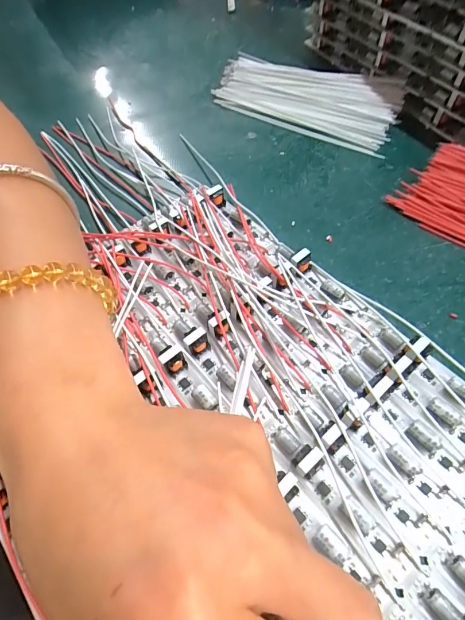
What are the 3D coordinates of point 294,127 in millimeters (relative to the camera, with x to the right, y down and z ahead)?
(46, -137, 278)

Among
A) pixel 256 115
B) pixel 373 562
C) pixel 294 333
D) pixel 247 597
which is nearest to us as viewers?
pixel 247 597

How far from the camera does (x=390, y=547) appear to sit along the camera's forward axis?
0.14 meters

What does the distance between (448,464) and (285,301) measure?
0.329 feet

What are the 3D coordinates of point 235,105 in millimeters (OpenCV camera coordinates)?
(2, -164, 297)

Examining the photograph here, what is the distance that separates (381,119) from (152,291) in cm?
21.0

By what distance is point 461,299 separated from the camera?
0.655 ft

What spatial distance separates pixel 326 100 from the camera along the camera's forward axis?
285mm

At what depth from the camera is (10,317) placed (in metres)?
0.14

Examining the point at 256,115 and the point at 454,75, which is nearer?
the point at 454,75

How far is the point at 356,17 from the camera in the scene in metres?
0.28

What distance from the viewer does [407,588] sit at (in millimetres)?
136

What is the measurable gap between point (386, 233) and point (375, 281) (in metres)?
0.04

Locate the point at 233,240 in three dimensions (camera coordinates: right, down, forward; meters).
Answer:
(0.001, -0.042, 0.220)

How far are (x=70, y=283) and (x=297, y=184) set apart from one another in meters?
0.16

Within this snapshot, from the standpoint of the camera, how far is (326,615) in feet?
0.30

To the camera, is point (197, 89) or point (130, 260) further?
point (197, 89)

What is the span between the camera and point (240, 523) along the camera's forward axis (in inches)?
3.53

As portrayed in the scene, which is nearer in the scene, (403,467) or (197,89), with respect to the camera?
(403,467)

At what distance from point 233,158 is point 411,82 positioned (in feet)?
0.47

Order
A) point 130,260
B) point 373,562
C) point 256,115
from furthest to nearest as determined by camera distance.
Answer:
point 256,115
point 130,260
point 373,562

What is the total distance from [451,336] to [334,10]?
0.27m

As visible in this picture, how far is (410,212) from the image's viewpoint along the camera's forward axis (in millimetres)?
230
